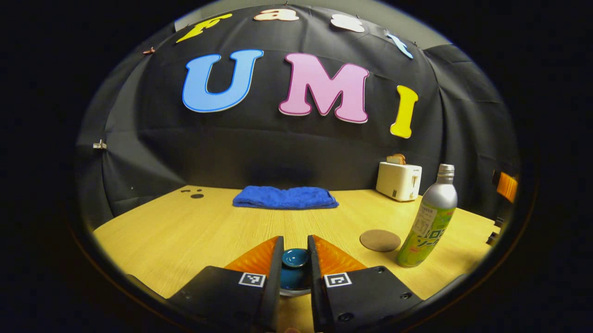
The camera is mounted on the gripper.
[INFO] distance camera to the white toaster at pixel (398, 180) (millimeters): 541
[INFO] distance camera to the wooden table at pixel (185, 226) (millimeters): 255
[INFO] distance camera to the folded blue towel at pixel (285, 197) (millimeters): 519
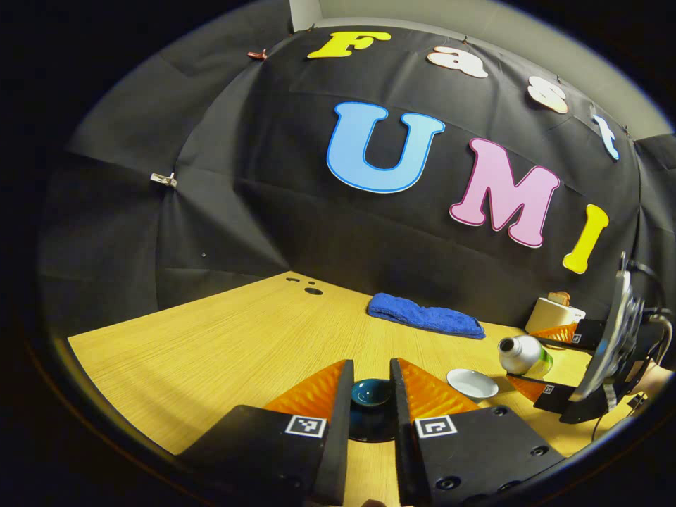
[INFO] distance camera to point (523, 310) (millimeters): 632
[INFO] distance camera to the bottle at pixel (521, 355) (millimeters): 187
[INFO] distance camera to the yellow wooden table at pixel (219, 345) (millimeters): 268
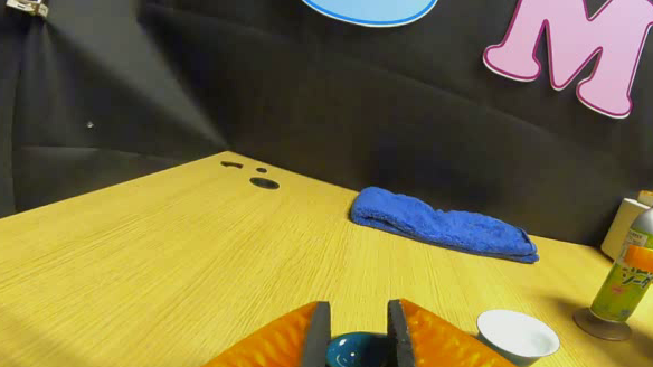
[INFO] distance camera to the white teacup at pixel (518, 337) (millimeters): 260
[INFO] distance camera to the brown coaster at pixel (599, 326) (millimeters): 331
[INFO] distance camera to the dark blue teacup lid at pixel (358, 357) (millimeters): 113
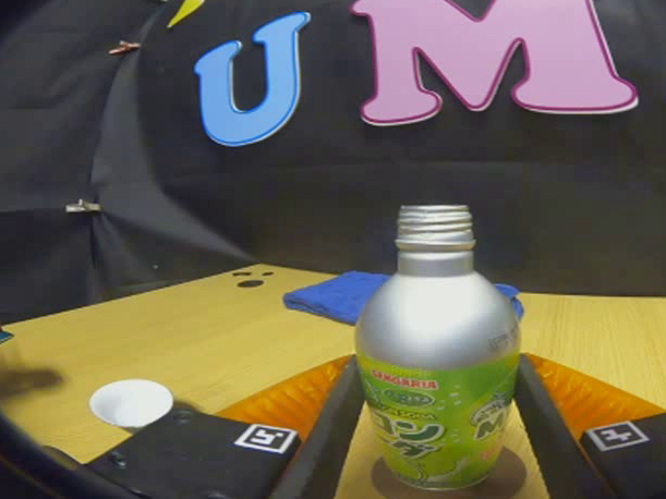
[INFO] distance camera to point (269, 183) (millimeters): 618
[INFO] distance camera to point (262, 344) (millimeters): 394
[INFO] distance camera to point (574, 137) (millimeters): 295
